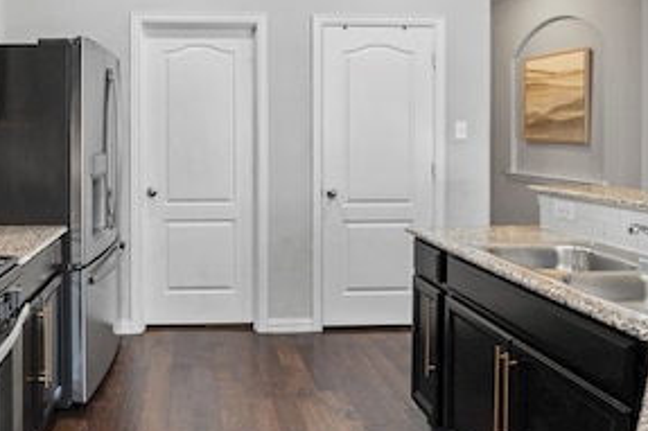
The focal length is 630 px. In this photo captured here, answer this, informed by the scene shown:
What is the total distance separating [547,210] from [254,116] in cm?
182

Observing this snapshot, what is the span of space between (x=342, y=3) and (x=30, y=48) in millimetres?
2073

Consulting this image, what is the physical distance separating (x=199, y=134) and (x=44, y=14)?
4.04 ft

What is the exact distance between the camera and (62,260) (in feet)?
8.85

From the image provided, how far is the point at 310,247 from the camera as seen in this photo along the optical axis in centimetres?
414

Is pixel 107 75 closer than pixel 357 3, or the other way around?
pixel 107 75

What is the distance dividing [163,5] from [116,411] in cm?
237

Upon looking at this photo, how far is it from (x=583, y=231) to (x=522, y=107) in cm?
364

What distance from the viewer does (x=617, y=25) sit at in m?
4.99

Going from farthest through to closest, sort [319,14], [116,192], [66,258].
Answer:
[319,14]
[116,192]
[66,258]

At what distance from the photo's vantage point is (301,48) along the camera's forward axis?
3983mm

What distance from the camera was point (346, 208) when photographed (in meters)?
4.20

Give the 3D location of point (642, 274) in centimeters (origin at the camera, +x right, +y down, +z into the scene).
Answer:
(100, 17, 232)

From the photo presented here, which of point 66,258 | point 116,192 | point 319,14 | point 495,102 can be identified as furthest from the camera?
point 495,102

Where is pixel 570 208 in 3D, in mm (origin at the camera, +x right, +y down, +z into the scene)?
(993, -48, 2906)

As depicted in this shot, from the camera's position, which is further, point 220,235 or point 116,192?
point 220,235

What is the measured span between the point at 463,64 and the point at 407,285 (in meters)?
1.48

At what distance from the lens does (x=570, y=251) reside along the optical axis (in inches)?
104

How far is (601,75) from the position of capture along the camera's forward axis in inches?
204

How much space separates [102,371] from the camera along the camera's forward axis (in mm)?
3110

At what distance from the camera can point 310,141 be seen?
4056mm

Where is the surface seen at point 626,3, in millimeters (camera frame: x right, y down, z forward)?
(2109, -1550, 4886)

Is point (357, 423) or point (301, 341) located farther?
point (301, 341)
